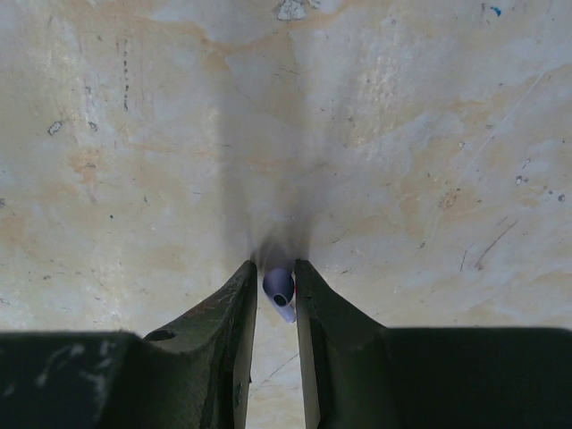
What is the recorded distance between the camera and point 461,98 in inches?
4.46

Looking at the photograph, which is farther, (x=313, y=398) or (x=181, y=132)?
(x=181, y=132)

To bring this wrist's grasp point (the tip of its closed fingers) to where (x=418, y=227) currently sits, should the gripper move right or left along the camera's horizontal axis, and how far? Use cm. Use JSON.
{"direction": "right", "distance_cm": 5.7}

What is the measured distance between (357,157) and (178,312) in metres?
0.108

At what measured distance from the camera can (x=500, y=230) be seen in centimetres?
14.2

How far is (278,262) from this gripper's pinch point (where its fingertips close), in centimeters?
0.1

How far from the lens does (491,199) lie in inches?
5.26

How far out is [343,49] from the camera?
105 mm

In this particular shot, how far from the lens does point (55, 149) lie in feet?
0.395

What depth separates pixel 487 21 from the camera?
0.101m

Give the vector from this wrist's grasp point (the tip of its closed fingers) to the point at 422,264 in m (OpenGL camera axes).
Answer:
(0.063, 0.000, -0.002)

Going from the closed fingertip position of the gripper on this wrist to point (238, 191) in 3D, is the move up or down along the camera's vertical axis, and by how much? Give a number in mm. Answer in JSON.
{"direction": "up", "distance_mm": 30}

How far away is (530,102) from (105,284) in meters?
0.179

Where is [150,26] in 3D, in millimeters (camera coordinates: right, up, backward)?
(-39, 56, -101)

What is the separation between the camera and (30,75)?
10.7 centimetres

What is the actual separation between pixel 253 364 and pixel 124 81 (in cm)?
14.8

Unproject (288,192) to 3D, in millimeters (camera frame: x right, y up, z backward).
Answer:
(1, 9, -131)

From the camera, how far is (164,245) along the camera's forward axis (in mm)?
143

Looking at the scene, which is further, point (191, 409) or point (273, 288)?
point (273, 288)

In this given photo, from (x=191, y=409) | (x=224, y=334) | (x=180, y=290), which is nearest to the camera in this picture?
(x=191, y=409)

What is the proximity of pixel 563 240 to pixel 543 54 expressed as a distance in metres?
0.080

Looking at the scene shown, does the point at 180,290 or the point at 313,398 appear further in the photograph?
the point at 180,290

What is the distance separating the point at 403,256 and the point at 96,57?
133 mm

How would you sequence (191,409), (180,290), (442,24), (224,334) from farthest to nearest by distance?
(180,290)
(442,24)
(224,334)
(191,409)

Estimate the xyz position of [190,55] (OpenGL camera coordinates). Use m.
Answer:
(-0.029, 0.049, -0.105)

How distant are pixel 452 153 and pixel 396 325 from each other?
9.0cm

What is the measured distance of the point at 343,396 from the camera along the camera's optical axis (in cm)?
5.5
